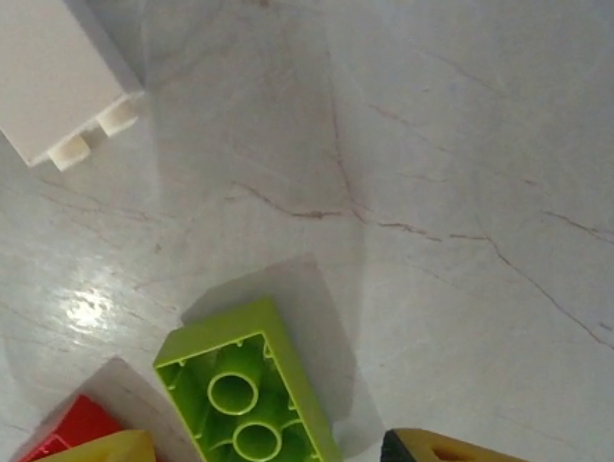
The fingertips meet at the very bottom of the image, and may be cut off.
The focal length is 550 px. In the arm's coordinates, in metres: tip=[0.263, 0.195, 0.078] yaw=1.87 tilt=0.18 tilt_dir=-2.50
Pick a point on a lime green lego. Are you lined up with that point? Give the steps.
Lime green lego: pixel (231, 373)
Going straight down, the gripper lands at: (278, 337)
Gap right in the image ≈ -0.012 m
Gap up in the image ≈ -0.008 m
Image right, in the arm's axes = (cos(yaw), sin(yaw)) = (cos(1.87), sin(1.87)) = (-0.295, 0.956)
Image up, in the arm's axes = (-sin(yaw), cos(yaw)) = (-0.956, -0.295)
Move = gap right × image right + gap up × image up = -0.012 × (-0.295, 0.956) + (-0.008) × (-0.956, -0.295) = (0.011, -0.009) m
Goal = tip + move = (0.263, 0.195) + (0.011, -0.009) = (0.274, 0.186) m
Distance to move = √(0.011² + (-0.009)²) = 0.014 m
Lined up (within 0.02 m)? 0.014 < 0.02, so yes
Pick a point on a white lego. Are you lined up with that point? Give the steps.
White lego: pixel (21, 35)
Going straight down, the gripper lands at: (278, 337)
Gap right in the image ≈ -0.058 m
Gap up in the image ≈ 0.073 m
Image right, in the arm's axes = (cos(yaw), sin(yaw)) = (cos(1.87), sin(1.87)) = (-0.295, 0.956)
Image up, in the arm's axes = (-sin(yaw), cos(yaw)) = (-0.956, -0.295)
Move = gap right × image right + gap up × image up = -0.058 × (-0.295, 0.956) + 0.073 × (-0.956, -0.295) = (-0.053, -0.077) m
Goal = tip + move = (0.263, 0.195) + (-0.053, -0.077) = (0.210, 0.118) m
Distance to move = √((-0.053)² + (-0.077)²) = 0.093 m
Lined up (within 0.02 m)? 0.093 ≥ 0.02, so no
